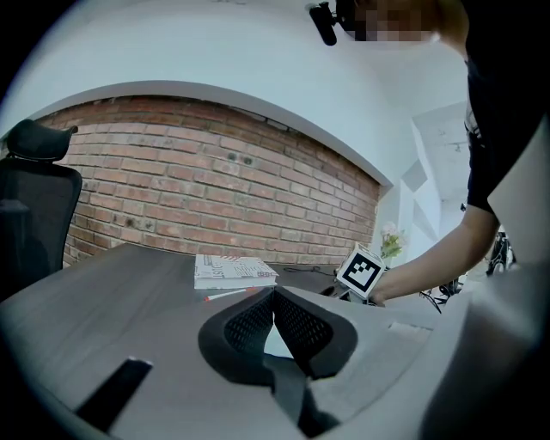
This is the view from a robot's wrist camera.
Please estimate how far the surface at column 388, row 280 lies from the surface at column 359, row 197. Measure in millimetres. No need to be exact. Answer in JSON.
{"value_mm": 827}
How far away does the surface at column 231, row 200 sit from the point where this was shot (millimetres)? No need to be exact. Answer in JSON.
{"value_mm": 529}
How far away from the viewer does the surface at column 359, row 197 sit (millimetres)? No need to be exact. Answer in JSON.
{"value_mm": 829}
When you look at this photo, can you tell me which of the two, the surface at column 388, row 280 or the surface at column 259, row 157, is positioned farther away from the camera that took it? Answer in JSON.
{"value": "surface at column 259, row 157"}
